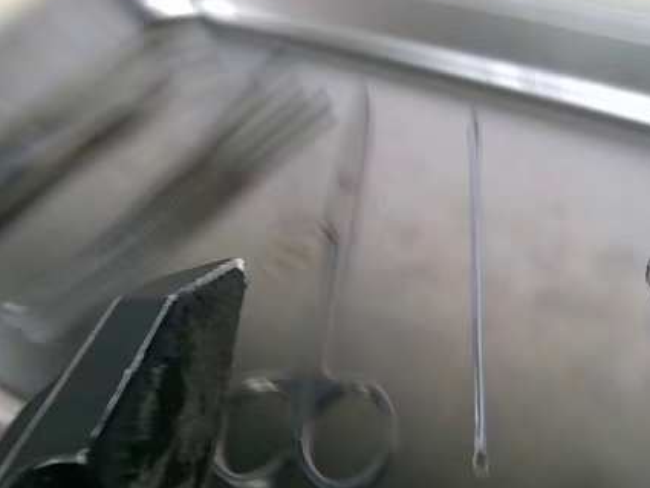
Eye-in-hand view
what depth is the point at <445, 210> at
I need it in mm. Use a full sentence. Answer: The depth of the point at <445, 210> is 180 mm.
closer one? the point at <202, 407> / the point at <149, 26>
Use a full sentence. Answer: Between the point at <202, 407> and the point at <149, 26>, the one more in the foreground is the point at <202, 407>.
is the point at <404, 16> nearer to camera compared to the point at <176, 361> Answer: nope
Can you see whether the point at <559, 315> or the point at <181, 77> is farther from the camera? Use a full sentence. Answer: When the point at <559, 315> and the point at <181, 77> are compared by camera distance, the farther is the point at <181, 77>.
